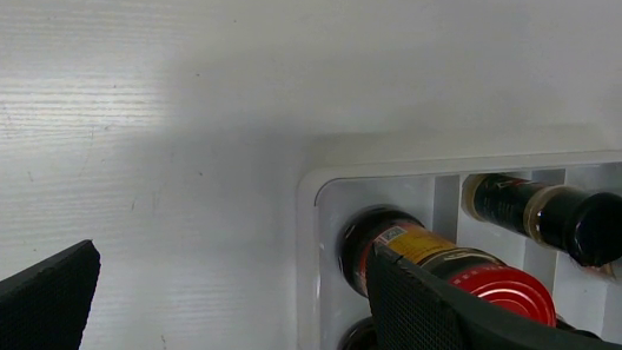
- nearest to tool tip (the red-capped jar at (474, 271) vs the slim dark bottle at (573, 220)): red-capped jar
